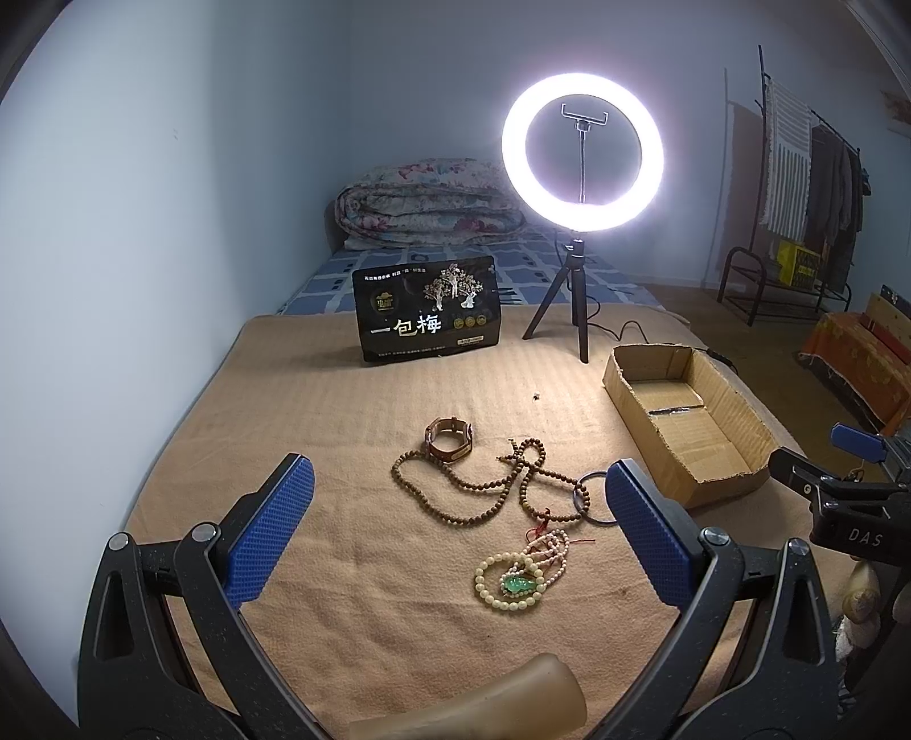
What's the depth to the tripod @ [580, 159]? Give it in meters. Looks like 0.458 meters.
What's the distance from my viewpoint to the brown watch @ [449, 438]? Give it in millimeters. Depth: 427 millimeters.
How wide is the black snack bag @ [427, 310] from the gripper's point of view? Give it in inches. Something like 6.0 inches.
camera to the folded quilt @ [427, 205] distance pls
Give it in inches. Looks like 46.9 inches.
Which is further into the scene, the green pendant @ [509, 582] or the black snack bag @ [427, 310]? the black snack bag
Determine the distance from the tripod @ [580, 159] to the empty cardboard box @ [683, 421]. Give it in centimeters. Straight line: 42.3 centimeters.
